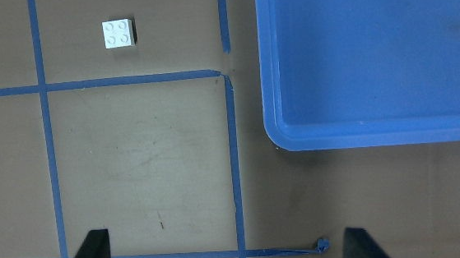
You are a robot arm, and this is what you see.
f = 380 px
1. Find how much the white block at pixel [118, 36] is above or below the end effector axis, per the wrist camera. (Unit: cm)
up 9.5
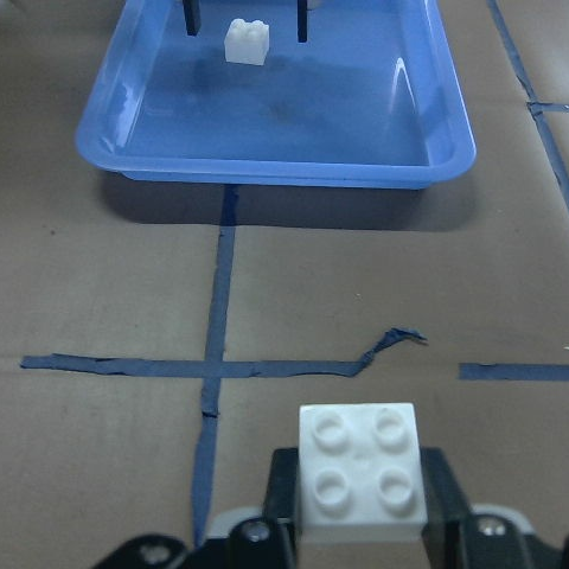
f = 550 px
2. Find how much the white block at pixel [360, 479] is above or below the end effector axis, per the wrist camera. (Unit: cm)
up 1.0
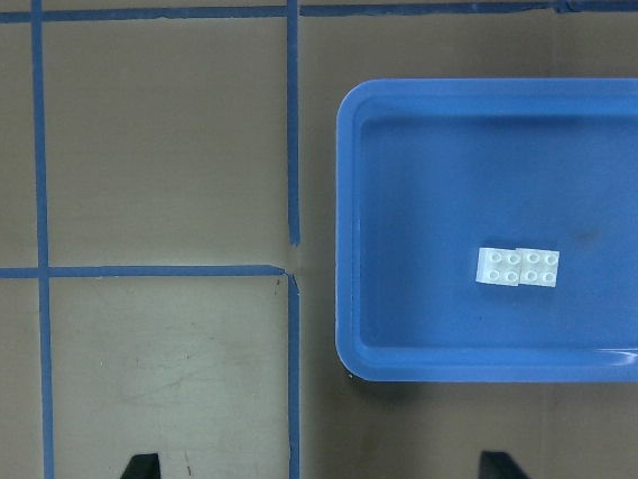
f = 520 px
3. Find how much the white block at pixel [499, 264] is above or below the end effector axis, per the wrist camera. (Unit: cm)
up 2.9
